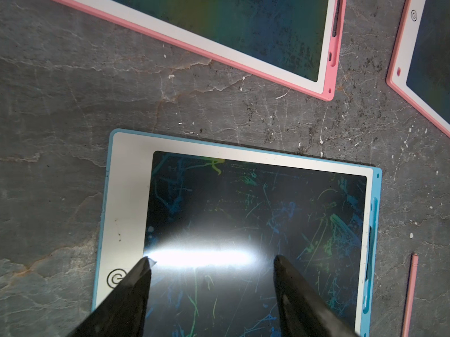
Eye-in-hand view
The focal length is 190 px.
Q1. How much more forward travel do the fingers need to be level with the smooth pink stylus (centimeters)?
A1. 10.6

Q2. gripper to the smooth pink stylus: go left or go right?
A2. right

